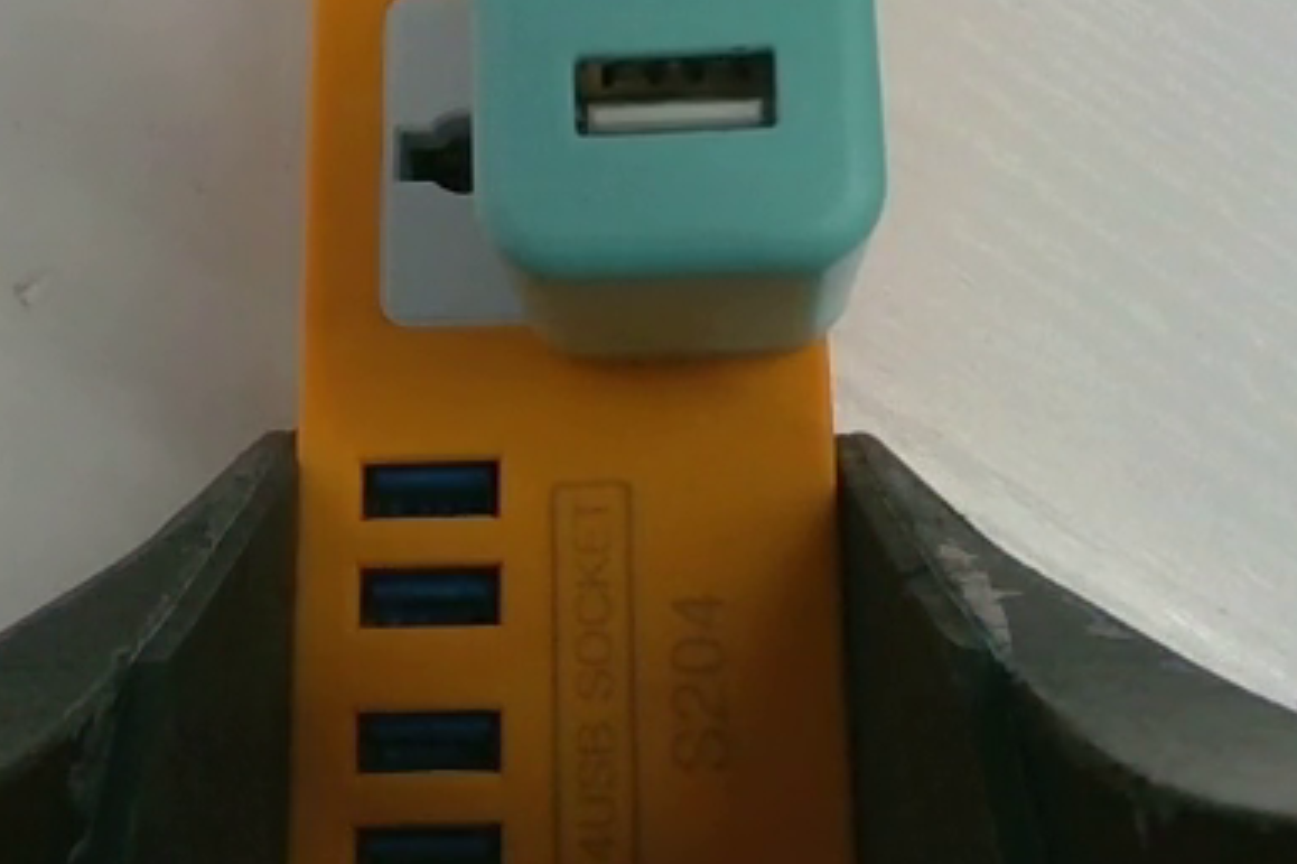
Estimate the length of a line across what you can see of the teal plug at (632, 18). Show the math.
Real size ~ 2.4 cm
Opposite edges: (477, 26), (873, 8)
Size in the image = sqrt((873 - 477)**2 + (26 - 8)**2) = 396 px
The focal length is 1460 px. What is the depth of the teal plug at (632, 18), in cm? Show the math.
Distance = focal length * real size / size in the image = 1460 * 2.4 / 396 = 8.8 cm
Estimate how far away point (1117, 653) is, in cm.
9.0
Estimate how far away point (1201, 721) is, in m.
0.078
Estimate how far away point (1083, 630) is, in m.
0.094
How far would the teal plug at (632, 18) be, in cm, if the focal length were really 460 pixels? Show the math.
Distance = focal length * real size / size in the image = 460 * 2.4 / 396 = 2.8 cm
